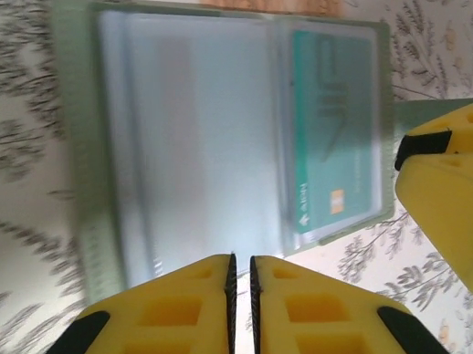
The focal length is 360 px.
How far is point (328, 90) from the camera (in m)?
0.159
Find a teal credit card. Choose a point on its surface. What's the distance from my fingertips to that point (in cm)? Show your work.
Where the fingertips would meet: pixel (243, 271), depth ≈ 9.4 cm
Teal credit card: pixel (338, 142), depth ≈ 16.5 cm
Forward = object depth - fingertip depth = 16.5 - 9.4 = 7.1 cm
Right of the fingertips ≈ 4.5 cm
Down from the fingertips ≈ -3.4 cm
Straight-line distance = √(forward² + right² + down²) = √(7.1² + 4.5² + (-3.4)²) = 9.1 cm
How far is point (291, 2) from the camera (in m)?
0.154
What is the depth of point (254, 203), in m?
0.138
